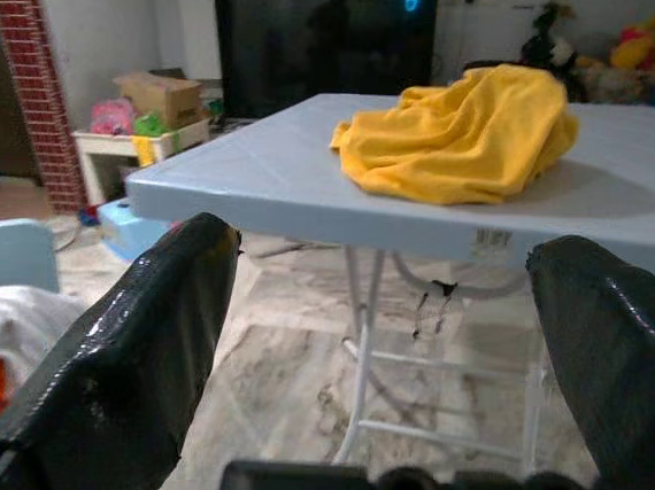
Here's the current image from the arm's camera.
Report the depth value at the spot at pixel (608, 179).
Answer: about 0.533 m
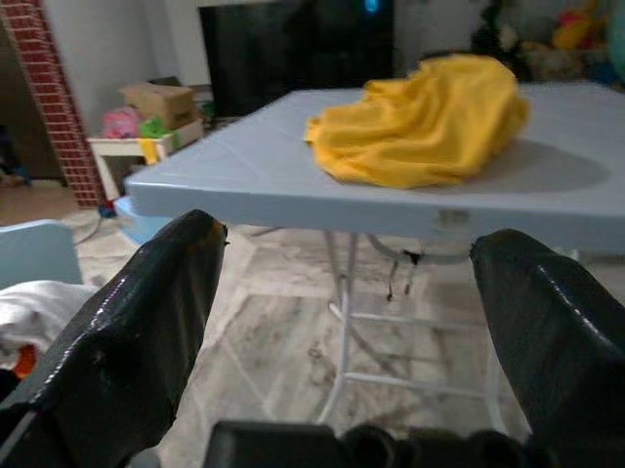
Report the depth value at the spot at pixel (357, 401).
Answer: about 1.093 m
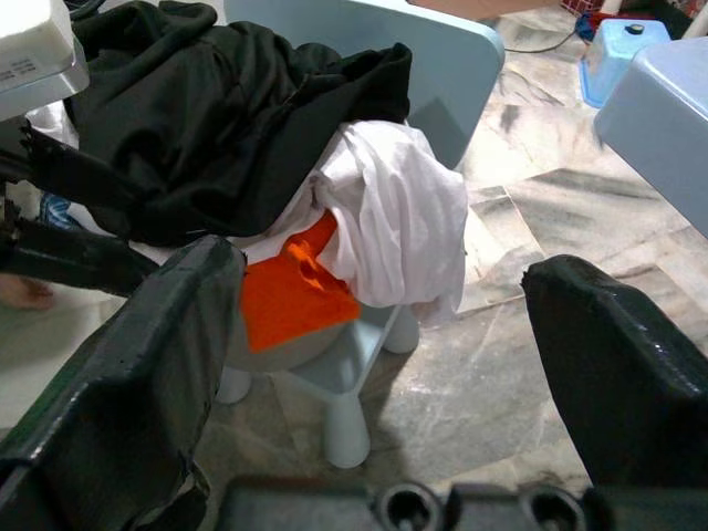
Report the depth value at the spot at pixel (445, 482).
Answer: about 0.824 m
